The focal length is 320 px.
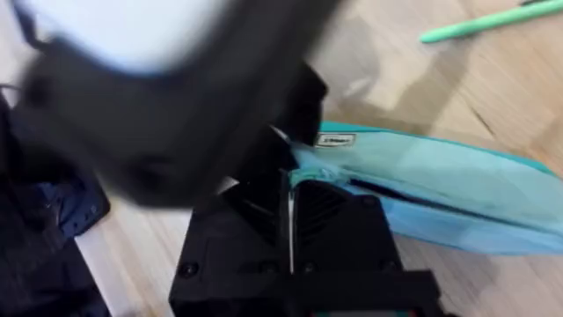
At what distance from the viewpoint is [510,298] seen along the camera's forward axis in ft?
0.881

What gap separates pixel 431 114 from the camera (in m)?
0.294

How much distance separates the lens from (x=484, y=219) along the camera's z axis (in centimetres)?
20.4

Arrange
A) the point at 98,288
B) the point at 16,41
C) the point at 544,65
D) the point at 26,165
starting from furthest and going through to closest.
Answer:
1. the point at 16,41
2. the point at 98,288
3. the point at 26,165
4. the point at 544,65

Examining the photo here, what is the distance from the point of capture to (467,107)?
0.938ft

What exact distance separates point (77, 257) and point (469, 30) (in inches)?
19.64

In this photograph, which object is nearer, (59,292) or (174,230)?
(174,230)

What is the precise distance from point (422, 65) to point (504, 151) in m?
0.103

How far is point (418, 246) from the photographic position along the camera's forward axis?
291mm

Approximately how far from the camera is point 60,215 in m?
0.400

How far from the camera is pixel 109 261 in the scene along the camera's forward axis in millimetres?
388

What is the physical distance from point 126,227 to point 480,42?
0.421 metres

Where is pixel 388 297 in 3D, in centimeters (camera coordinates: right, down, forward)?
(3.1, 4.3, 9.7)

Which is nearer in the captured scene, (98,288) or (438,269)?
(438,269)

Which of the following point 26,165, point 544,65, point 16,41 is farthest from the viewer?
point 16,41

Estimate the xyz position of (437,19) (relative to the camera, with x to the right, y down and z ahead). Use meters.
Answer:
(0.141, -0.124, 0.297)

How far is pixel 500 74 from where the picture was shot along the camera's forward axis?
28.0 centimetres

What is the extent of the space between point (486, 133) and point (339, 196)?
201mm

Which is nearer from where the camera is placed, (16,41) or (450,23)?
(450,23)

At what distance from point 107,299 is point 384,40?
0.427m

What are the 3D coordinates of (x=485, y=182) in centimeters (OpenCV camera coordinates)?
(13.6, 2.0, 21.9)

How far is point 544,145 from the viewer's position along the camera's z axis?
268 millimetres

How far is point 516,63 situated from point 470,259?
174mm
